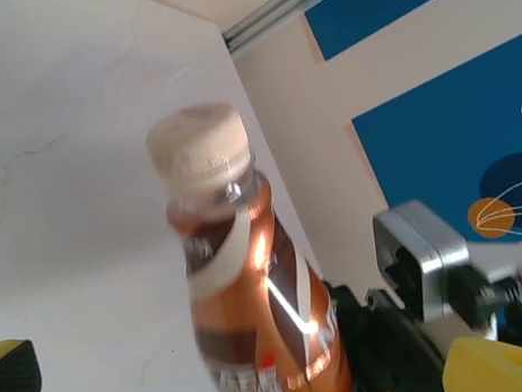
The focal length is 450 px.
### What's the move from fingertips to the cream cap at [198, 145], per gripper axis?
Go 0.013 meters to the left, 0.028 meters up and 0.058 meters forward.

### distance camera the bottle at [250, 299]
The bottle at [250, 299] sits about 0.154 meters away.

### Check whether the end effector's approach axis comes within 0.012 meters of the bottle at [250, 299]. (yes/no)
No

